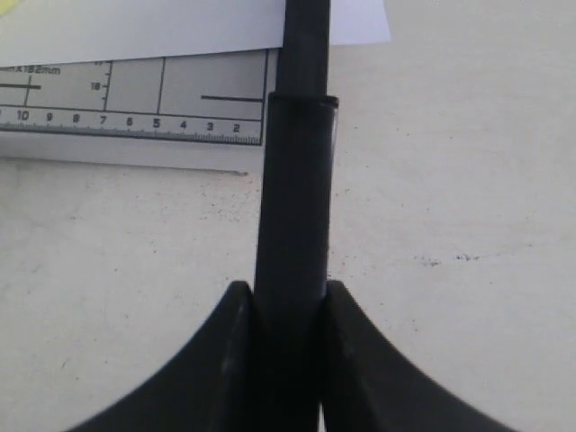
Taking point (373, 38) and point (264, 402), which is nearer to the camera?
point (264, 402)

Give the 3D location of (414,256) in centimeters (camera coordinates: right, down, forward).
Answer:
(5.4, 2.5, 18.6)

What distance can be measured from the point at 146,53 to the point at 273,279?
0.107 m

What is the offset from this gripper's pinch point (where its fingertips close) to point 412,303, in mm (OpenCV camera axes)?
(52, 12, 63)

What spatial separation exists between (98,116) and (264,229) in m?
0.094

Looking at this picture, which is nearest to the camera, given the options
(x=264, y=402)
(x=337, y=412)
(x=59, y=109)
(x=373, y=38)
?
(x=337, y=412)

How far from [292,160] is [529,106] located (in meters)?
0.147

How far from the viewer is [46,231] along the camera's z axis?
0.189 meters

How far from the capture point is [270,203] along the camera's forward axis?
4.01 inches

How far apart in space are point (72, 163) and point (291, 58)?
12.6cm

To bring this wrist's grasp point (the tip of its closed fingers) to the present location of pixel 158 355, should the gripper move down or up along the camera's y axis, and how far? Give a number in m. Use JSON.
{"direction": "down", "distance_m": 0.032}

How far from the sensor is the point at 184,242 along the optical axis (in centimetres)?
18.8

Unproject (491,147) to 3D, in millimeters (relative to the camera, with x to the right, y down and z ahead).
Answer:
(90, -21, 195)

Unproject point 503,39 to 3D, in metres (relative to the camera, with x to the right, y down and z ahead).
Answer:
(0.099, -0.071, 0.204)

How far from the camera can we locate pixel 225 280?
0.185m

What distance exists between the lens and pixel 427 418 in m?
0.062

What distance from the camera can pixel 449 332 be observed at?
0.181 m

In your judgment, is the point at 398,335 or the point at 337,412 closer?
the point at 337,412

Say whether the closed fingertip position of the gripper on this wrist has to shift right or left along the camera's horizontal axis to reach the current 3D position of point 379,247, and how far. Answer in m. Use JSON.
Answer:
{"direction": "right", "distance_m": 0.040}

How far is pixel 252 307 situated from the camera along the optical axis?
0.102 meters

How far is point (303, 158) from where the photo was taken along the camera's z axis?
0.334 feet

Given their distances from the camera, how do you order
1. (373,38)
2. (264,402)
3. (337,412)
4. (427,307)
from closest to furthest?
1. (337,412)
2. (264,402)
3. (427,307)
4. (373,38)

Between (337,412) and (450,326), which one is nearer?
(337,412)

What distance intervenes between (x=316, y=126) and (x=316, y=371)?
0.055 metres

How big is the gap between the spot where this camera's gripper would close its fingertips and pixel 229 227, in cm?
7.5

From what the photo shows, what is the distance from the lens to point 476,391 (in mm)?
177

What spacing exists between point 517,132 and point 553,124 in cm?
1.6
